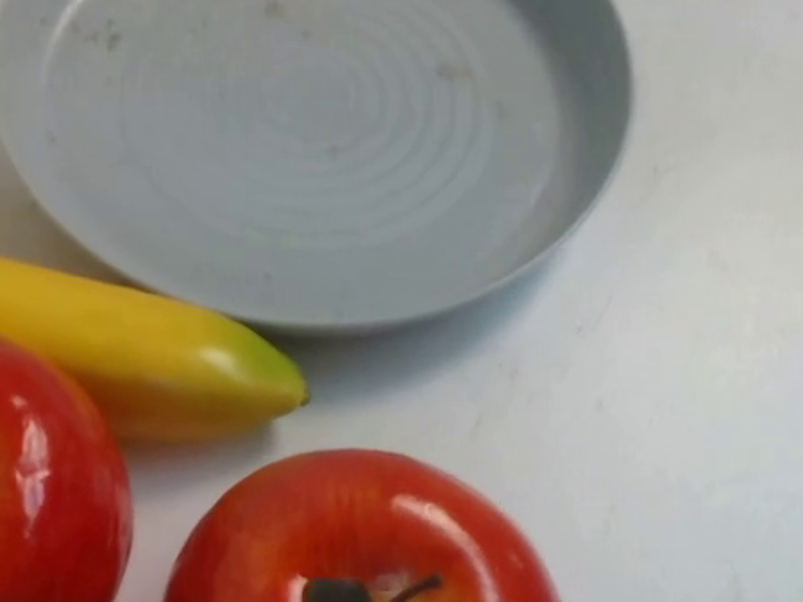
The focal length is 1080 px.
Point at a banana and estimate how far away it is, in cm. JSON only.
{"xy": [172, 370], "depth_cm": 26.4}
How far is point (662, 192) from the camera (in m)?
0.323
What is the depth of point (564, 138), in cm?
32.7
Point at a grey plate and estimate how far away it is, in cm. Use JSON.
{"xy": [322, 161], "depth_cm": 32.9}
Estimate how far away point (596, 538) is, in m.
0.277
